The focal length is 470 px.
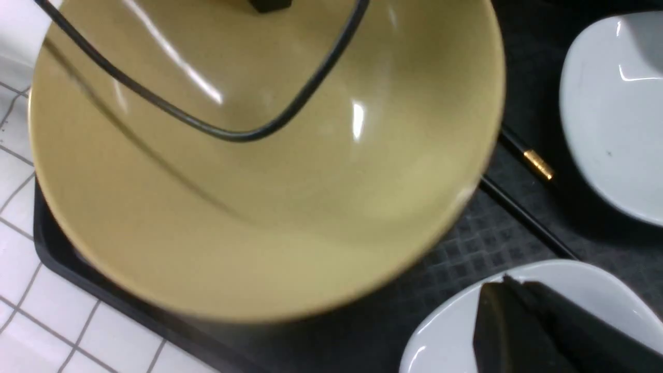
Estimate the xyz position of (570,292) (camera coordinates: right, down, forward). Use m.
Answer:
(0.110, 0.047, 0.228)

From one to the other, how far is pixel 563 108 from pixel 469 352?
0.457 feet

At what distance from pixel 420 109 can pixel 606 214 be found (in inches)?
4.97

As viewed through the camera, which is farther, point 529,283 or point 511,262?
point 511,262

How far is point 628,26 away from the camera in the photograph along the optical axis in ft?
0.887

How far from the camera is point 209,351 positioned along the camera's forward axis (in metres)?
0.260

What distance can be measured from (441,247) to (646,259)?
0.356ft

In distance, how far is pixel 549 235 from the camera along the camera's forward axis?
26.3 centimetres

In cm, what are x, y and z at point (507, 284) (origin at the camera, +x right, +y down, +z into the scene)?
(3.7, 2.0, 10.6)

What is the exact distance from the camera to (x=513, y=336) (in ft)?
0.291

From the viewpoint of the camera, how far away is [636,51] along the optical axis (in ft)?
0.905

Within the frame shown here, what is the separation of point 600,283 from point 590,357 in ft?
0.529

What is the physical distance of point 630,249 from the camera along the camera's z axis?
25.7cm

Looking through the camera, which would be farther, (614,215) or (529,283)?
(614,215)

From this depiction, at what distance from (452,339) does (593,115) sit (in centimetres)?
15.3

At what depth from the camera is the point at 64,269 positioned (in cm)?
28.2

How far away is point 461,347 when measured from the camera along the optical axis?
23.5 cm

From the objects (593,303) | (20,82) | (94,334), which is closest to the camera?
(593,303)

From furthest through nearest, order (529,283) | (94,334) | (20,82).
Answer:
(20,82) → (94,334) → (529,283)

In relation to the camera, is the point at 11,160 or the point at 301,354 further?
the point at 11,160

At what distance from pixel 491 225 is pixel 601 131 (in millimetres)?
83

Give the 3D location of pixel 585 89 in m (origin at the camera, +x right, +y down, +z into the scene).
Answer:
(0.138, -0.059, 0.267)

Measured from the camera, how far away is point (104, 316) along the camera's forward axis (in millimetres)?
277
